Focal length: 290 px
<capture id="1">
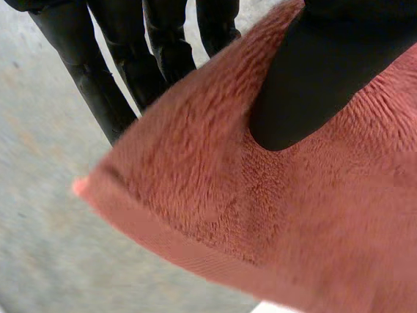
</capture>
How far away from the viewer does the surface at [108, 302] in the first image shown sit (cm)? 58.5
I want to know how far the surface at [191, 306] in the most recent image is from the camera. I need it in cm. 61.3
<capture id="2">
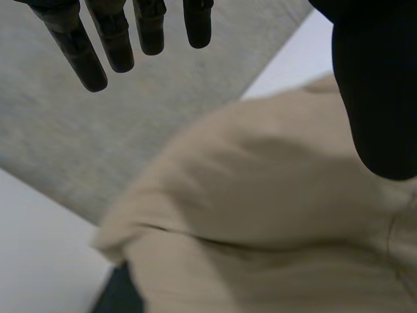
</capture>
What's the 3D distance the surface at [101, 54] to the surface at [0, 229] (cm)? 30.2
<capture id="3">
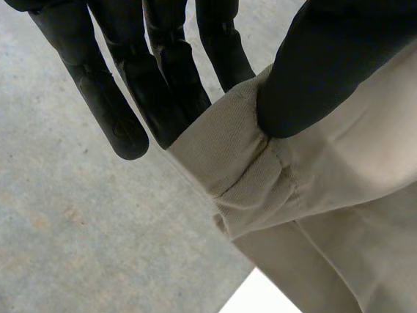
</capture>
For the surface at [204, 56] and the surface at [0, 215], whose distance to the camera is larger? surface at [204, 56]
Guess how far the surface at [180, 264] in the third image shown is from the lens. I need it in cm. 67.8
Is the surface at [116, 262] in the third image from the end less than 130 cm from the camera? Yep
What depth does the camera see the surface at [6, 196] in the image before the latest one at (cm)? 43.4
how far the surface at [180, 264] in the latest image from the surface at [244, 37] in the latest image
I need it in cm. 62.3
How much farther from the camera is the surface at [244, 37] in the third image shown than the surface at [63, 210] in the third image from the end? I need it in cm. 20.9
